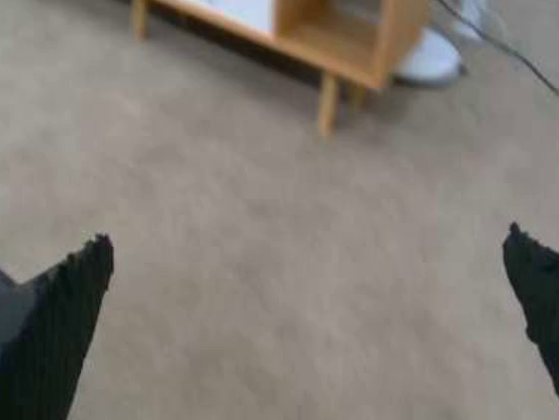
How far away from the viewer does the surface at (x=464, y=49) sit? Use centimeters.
183.2 centimeters

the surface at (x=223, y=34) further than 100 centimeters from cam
yep

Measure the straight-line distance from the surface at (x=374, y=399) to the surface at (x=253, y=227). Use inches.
15.6 inches

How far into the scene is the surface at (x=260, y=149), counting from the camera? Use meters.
1.252 meters

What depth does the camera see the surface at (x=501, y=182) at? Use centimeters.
124.1 centimeters

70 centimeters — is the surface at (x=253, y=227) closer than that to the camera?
nope

